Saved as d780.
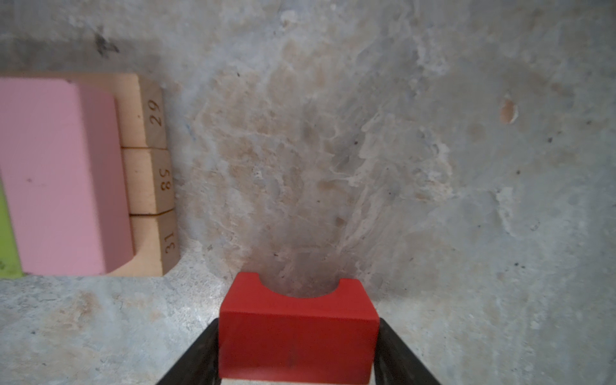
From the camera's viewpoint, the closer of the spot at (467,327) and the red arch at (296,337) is the red arch at (296,337).
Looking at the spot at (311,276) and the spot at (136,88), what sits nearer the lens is the spot at (136,88).
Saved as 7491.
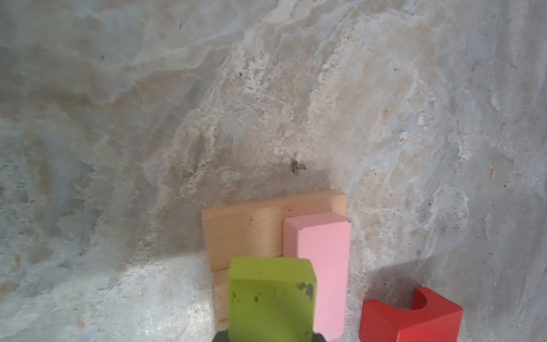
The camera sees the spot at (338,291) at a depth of 12cm.
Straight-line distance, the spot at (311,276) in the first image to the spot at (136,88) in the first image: 10cm.
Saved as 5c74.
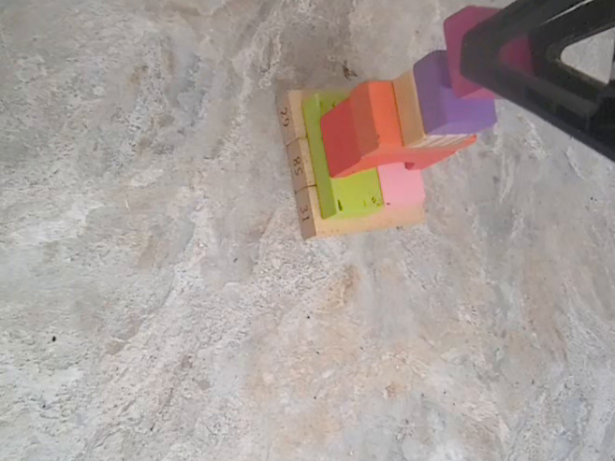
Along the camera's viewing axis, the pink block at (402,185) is 34cm out.
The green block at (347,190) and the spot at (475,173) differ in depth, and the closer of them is the green block at (347,190).
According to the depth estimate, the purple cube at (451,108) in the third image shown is 28cm from the camera.
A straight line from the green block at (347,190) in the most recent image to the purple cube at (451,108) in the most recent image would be 7cm long.
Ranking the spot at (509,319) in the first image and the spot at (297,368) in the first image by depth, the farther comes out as the spot at (509,319) in the first image.
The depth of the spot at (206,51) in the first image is 9cm.
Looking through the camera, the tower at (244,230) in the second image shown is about 11cm away.
